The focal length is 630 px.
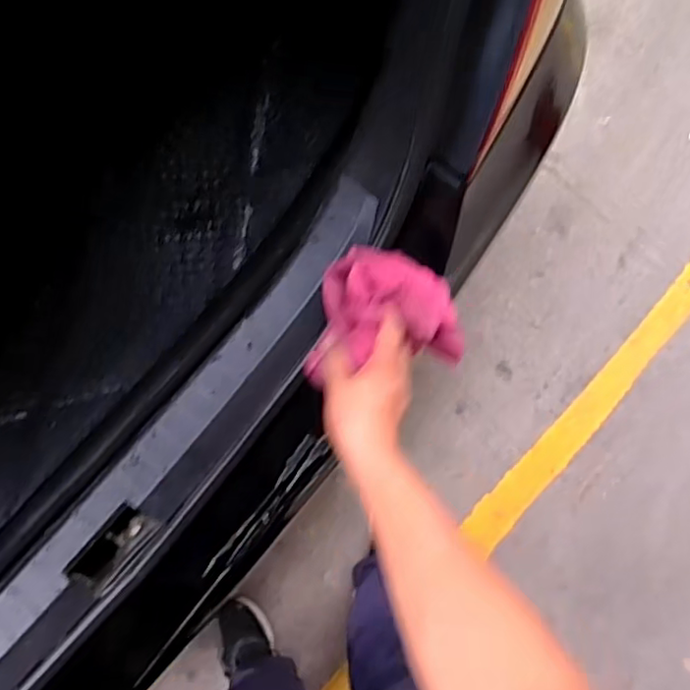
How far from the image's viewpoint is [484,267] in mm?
1313

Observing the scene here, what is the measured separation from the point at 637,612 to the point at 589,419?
1.335 feet

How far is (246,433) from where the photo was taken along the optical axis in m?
0.595

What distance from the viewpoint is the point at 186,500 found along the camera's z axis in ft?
1.931

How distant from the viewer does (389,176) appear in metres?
0.560

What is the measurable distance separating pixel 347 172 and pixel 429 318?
0.510 ft

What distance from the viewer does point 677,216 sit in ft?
4.354

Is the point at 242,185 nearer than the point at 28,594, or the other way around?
the point at 28,594

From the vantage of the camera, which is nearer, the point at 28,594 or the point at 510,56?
the point at 510,56

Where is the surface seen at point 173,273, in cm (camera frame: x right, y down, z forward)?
(-20.9, -8.8, 78.3)

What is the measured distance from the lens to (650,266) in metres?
1.315

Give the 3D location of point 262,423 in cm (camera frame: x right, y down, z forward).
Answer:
(-7.7, 7.3, 60.1)

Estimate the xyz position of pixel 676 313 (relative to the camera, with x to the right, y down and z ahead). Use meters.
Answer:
(0.712, -0.069, 1.314)

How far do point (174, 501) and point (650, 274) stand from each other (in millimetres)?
1126

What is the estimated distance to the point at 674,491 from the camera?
4.274ft

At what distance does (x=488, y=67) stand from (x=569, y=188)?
0.918 m

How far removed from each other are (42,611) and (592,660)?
1.099 meters

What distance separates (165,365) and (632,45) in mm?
1232

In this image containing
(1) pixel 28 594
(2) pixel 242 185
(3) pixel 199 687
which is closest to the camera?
(1) pixel 28 594

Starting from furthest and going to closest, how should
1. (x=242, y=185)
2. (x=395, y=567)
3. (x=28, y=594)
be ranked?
1. (x=242, y=185)
2. (x=28, y=594)
3. (x=395, y=567)

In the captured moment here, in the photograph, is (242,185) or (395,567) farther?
(242,185)

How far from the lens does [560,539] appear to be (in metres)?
1.282

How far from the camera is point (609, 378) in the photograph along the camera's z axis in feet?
4.248
